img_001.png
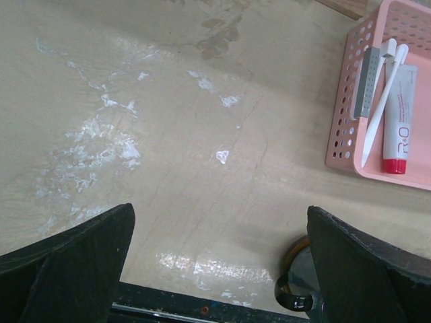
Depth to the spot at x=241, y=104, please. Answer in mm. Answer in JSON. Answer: {"result_mm": 370}
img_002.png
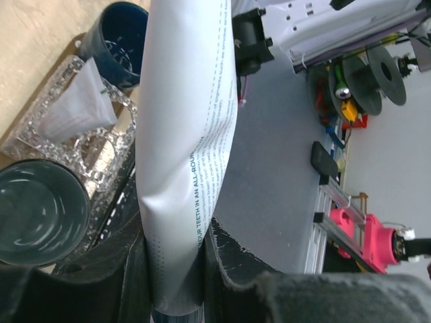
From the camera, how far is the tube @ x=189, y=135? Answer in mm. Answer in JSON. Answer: {"result_mm": 81}
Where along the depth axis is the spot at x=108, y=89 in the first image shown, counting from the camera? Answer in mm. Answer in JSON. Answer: {"result_mm": 340}
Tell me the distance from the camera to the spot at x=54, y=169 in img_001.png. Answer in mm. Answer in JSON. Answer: {"result_mm": 332}
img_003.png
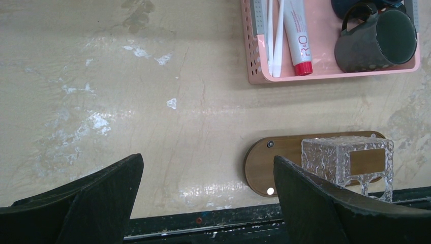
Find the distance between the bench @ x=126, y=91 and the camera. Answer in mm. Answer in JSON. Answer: {"result_mm": 333}
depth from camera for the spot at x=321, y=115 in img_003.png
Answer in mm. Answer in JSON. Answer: {"result_mm": 420}
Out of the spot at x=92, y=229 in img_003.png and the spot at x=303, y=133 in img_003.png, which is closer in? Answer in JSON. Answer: {"result": "spot at x=92, y=229 in img_003.png"}
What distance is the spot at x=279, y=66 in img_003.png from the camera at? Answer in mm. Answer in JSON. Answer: {"result_mm": 382}
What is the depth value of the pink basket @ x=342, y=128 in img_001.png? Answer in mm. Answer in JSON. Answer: {"result_mm": 359}
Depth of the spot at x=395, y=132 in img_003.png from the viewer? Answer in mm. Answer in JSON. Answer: {"result_mm": 467}
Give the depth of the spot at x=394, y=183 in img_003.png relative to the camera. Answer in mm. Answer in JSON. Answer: {"result_mm": 469}
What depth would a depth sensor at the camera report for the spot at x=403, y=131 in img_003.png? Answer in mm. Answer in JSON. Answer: {"result_mm": 472}
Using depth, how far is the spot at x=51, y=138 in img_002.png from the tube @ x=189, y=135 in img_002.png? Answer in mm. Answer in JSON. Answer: {"result_mm": 216}
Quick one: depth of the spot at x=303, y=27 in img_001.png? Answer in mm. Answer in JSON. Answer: {"result_mm": 383}
